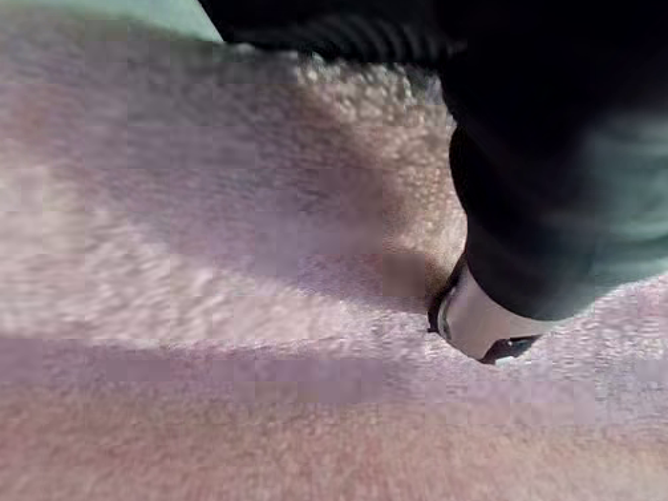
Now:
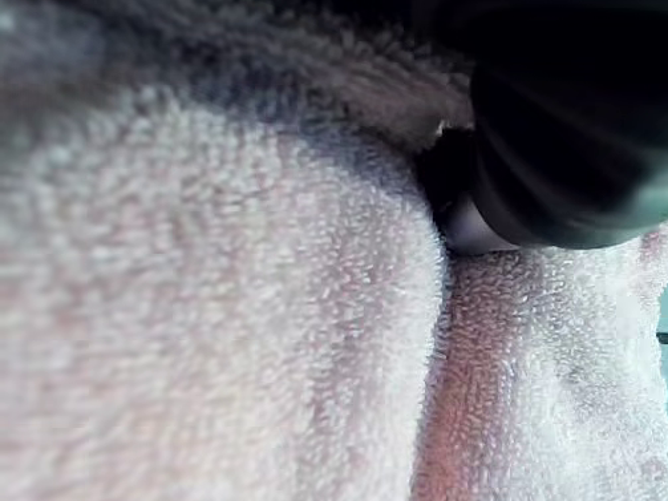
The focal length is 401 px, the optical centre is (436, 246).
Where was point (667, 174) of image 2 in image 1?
moved
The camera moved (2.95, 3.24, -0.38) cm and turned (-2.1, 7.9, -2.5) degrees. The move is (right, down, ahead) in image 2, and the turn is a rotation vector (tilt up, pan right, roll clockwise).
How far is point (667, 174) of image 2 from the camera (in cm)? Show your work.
In image 1: it moved, so can't triangulate
Depth ~ 6.4 cm
